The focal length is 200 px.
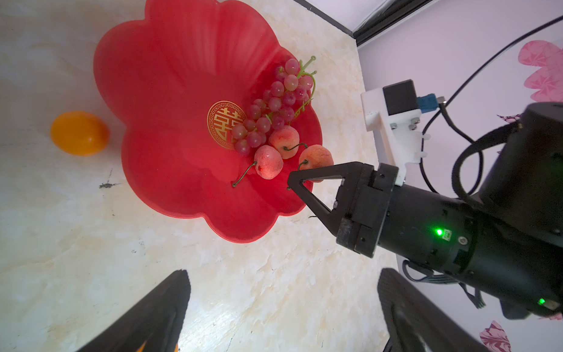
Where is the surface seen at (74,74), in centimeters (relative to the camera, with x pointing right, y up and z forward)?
(-17.5, 8.0, 16.8)

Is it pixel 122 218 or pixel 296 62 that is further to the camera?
pixel 296 62

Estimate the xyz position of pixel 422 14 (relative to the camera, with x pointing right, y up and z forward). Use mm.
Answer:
(360, 385, 499)

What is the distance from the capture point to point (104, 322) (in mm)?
168

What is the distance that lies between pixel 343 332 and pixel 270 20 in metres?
0.523

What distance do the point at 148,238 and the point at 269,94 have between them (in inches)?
8.02

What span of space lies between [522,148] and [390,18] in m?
0.587

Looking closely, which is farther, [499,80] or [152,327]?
[499,80]

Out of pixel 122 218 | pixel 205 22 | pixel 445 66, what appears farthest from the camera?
pixel 445 66

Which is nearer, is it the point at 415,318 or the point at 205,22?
the point at 415,318

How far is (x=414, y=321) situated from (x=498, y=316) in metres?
0.673

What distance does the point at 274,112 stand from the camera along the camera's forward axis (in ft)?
0.866

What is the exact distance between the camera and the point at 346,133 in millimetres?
458

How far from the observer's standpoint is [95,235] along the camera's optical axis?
16.9 cm

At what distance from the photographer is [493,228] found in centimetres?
14.0

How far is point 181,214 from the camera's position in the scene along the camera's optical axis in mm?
167

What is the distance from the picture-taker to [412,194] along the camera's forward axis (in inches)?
6.48

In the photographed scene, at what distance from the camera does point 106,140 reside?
161 mm

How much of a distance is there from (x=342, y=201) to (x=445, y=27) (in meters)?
0.574

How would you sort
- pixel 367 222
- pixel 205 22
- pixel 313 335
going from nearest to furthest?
pixel 367 222 < pixel 205 22 < pixel 313 335

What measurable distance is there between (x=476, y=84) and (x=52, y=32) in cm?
69.6

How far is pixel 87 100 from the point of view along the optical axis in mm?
172

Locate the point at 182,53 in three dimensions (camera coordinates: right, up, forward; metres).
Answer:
(-0.104, 0.122, 0.209)
